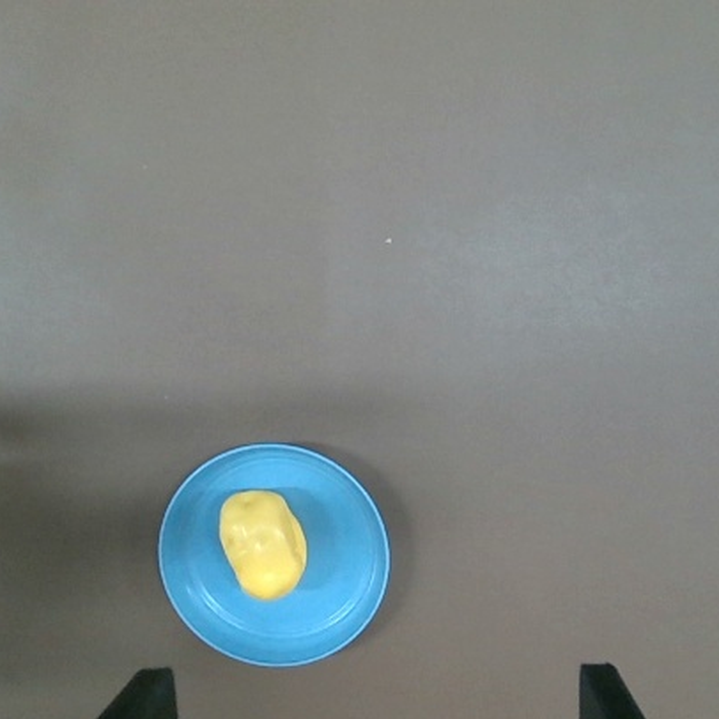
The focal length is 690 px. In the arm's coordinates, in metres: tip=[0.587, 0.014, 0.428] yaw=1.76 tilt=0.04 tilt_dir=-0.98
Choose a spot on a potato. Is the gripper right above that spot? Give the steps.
Potato: pixel (264, 544)
Where the gripper would land: (424, 432)
Error right in the image ≈ -0.127 m
Error up in the image ≈ -0.082 m
Image right, in the arm's axes = (cos(yaw), sin(yaw)) = (cos(1.76), sin(1.76)) = (-0.188, 0.982)
Image up, in the arm's axes = (-sin(yaw), cos(yaw)) = (-0.982, -0.188)
Move = error right * image right + error up * image up = -0.127 * (-0.188, 0.982) + (-0.082) * (-0.982, -0.188) = (0.104, -0.109) m
Target = tip + move = (0.587, 0.014) + (0.104, -0.109) = (0.691, -0.095) m
Length of the move = sqrt(0.104^2 + (-0.109)^2) = 0.151 m
Lined up (within 0.02 m)? 0.151 >= 0.02, so no
